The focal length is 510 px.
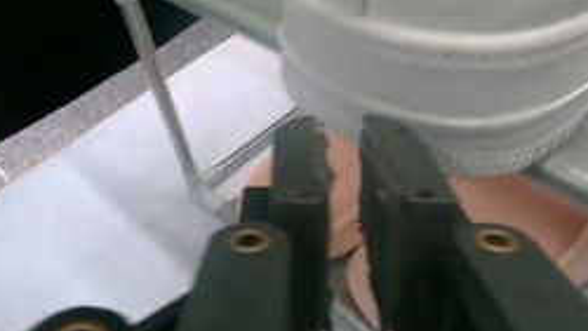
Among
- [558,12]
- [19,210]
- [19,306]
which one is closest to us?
[558,12]

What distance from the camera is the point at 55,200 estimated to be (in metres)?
0.401

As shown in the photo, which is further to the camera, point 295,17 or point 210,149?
point 210,149

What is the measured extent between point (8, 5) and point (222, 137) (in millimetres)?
883

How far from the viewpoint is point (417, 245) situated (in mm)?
76

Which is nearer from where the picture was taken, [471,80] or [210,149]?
[471,80]

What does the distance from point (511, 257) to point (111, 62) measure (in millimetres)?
1343

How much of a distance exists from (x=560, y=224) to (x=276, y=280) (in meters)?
0.278

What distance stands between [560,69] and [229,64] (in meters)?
0.408

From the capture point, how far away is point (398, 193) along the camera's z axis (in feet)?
0.251

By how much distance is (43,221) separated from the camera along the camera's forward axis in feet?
1.273

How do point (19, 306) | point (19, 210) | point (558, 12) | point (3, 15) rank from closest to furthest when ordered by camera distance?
point (558, 12)
point (19, 306)
point (19, 210)
point (3, 15)

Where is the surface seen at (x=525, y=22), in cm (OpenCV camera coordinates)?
(4.5, -2.8, 9.8)

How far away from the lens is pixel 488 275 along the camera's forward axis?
0.206 feet

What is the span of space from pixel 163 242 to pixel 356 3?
287 mm

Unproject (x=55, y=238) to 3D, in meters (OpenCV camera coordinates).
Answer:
(-0.174, 0.053, 0.376)

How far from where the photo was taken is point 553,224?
0.971ft

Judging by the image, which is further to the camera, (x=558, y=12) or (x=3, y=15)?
(x=3, y=15)

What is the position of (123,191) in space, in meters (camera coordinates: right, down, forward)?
(-0.132, 0.020, 0.398)

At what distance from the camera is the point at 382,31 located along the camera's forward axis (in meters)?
0.107

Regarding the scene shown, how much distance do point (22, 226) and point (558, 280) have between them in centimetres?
40.3

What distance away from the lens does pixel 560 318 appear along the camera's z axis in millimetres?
56

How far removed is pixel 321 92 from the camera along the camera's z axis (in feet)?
0.386
